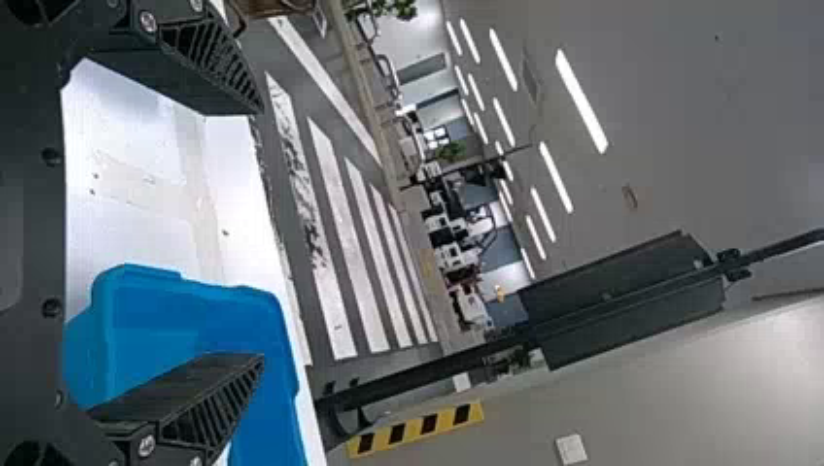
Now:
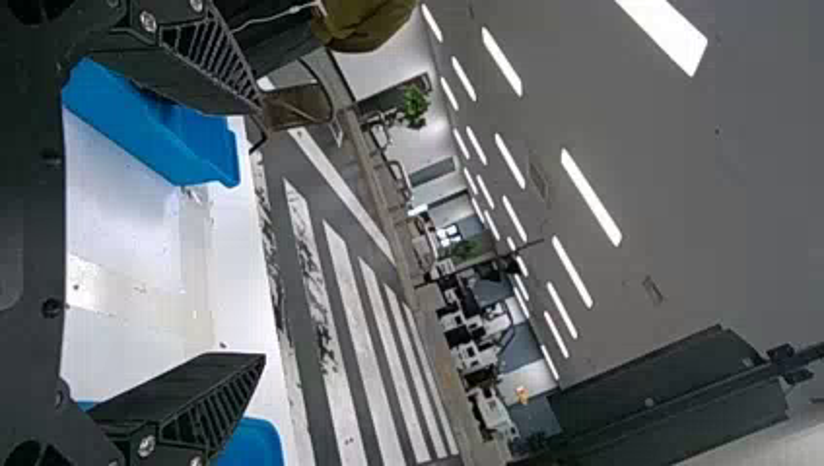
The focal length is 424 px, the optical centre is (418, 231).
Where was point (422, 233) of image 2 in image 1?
[409, 134]
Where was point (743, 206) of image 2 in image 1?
[727, 117]
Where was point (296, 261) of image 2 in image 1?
[282, 159]
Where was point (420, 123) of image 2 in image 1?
[411, 13]
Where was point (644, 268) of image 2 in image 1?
[625, 177]
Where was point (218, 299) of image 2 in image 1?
[216, 191]
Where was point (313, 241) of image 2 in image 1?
[299, 140]
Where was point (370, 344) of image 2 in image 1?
[356, 240]
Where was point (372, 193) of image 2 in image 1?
[358, 90]
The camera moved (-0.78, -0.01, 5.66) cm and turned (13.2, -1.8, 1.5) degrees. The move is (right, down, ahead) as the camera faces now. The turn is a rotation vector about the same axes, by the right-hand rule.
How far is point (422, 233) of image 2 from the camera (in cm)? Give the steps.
Match in image 1: (409, 134)
Lens distortion: small
Corrected for the turn = (409, 134) rotated by (-13.2, 1.8, -1.5) degrees = (421, 233)
Disparity in x = 421 - 422 = -1 px, too small to triangulate
Depth: about 854.7 cm
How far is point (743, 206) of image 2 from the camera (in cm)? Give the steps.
Match in image 1: (727, 117)
Lens distortion: small
Corrected for the turn = (727, 117) rotated by (-13.2, 1.8, -1.5) degrees = (734, 208)
Disparity in x = 734 - 743 = -9 px, too small to triangulate
Depth: about 248.9 cm
